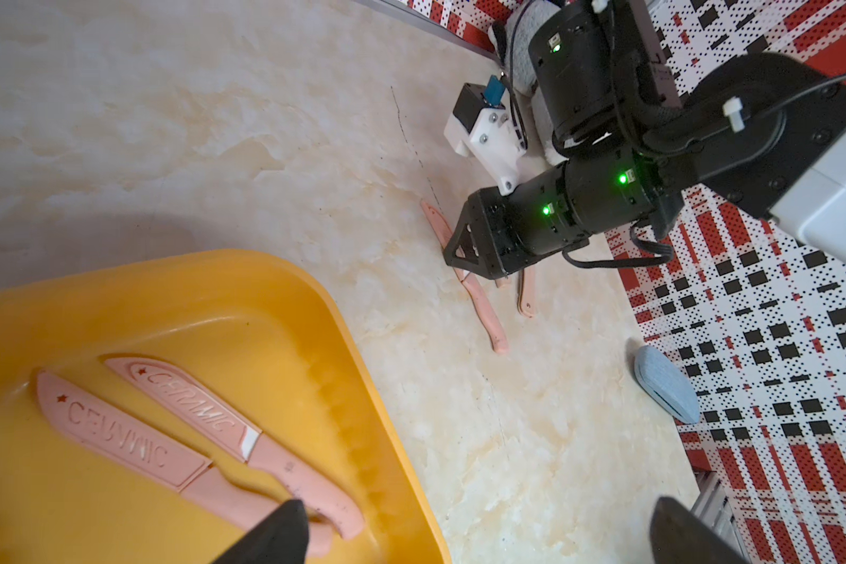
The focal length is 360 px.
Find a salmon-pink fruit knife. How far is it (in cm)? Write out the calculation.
Pixel: (159, 379)
Opposite edges: (130, 357), (363, 527)
Size in pixels = √((363 - 130)² + (527 - 357)²) = 288 px
Physical size ≈ 16.9 cm
Depth = focal length × physical size / size in pixels = 360 × 16.9 / 288 = 21.1 cm
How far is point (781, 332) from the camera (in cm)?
52.6
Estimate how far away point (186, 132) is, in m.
0.250
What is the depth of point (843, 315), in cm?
47.6
